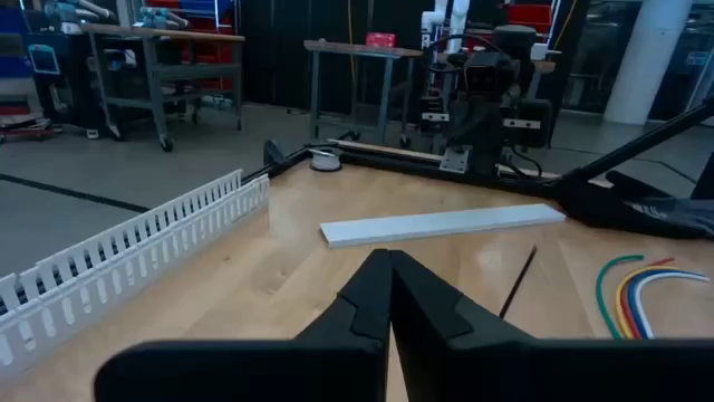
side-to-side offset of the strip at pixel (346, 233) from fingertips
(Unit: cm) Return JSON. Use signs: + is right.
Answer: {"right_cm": -2.8}
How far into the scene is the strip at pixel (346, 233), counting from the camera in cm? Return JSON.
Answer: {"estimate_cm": 46.6}
